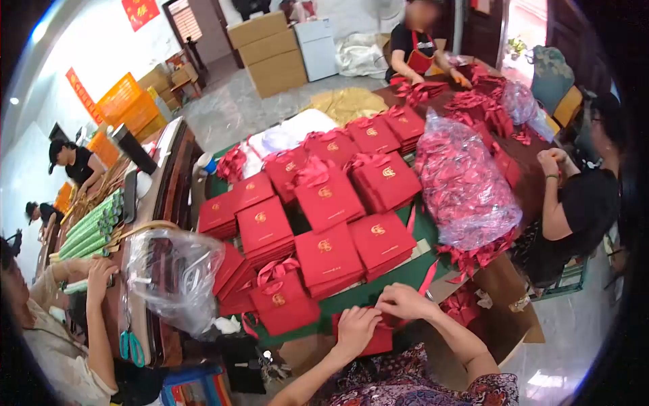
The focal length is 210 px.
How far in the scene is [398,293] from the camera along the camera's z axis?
399 mm

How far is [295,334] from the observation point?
46.4cm

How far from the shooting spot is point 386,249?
482 mm

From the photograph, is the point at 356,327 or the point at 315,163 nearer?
the point at 356,327

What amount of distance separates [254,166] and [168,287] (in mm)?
537

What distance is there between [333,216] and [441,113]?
78.9 centimetres

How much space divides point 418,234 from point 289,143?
22.45 inches

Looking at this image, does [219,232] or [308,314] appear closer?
[308,314]

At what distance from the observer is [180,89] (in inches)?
93.61

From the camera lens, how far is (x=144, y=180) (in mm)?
503

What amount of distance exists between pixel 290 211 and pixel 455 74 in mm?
1198

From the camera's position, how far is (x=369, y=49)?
1.808 meters

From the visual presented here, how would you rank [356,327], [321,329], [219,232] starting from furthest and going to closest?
[219,232]
[321,329]
[356,327]

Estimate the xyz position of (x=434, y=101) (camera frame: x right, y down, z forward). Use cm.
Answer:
(50.8, -42.2, 70.7)

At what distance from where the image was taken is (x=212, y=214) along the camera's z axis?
634 mm

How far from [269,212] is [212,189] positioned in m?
0.374

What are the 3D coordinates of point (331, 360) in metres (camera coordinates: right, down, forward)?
(0.033, 0.324, 0.334)

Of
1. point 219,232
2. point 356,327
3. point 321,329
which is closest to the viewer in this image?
point 356,327

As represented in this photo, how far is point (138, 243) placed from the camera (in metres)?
0.388

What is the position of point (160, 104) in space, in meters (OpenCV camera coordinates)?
(-2.320, -1.458, 2.225)

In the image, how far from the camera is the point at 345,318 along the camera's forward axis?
0.381 metres

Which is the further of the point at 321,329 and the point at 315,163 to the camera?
the point at 315,163

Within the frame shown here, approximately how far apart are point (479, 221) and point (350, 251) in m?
0.361
